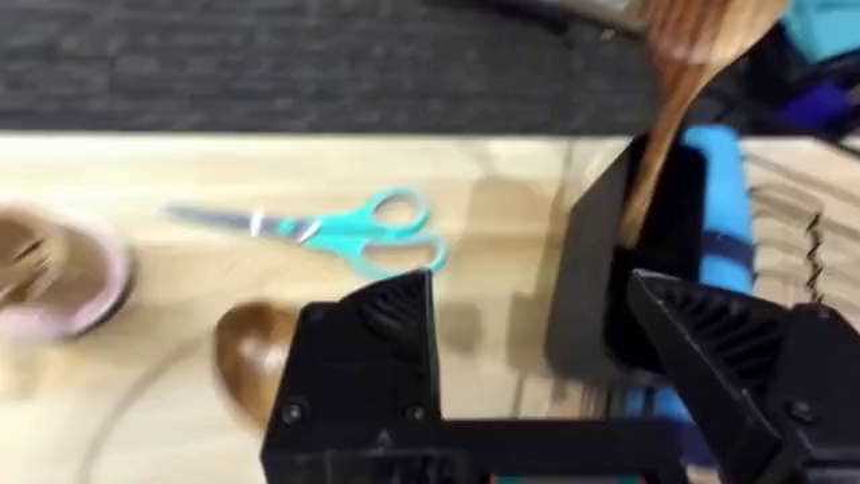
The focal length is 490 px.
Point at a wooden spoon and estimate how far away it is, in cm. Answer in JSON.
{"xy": [255, 330], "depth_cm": 32.8}
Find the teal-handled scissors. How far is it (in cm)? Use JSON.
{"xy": [344, 234], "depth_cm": 37.1}
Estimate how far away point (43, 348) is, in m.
0.317
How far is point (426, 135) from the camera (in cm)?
147.7
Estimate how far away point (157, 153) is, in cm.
37.2
